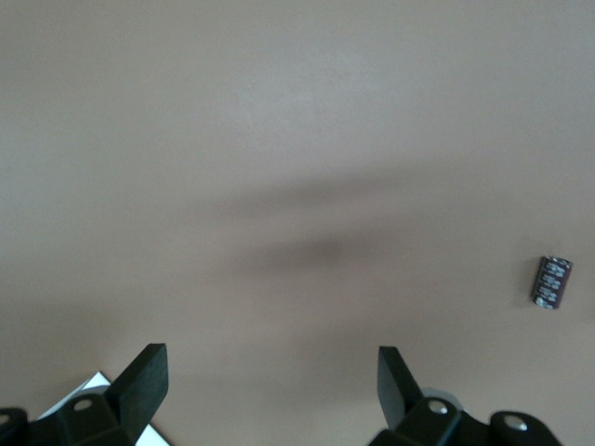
Of the two, pixel (350, 290) and pixel (164, 47), the one nearest the camera is pixel (164, 47).
The small dark cylinder at (551, 282) appears at a camera distance of 43.8 cm.
The distance between the lens and pixel (202, 270) is 47.7 cm.
Going straight from the small dark cylinder at (551, 282) to pixel (166, 221) covers 48.7 cm.
Looking through the camera, pixel (38, 291) is about 49.5 cm away.
The z-distance from the camera to pixel (62, 315) is 50.3 cm.
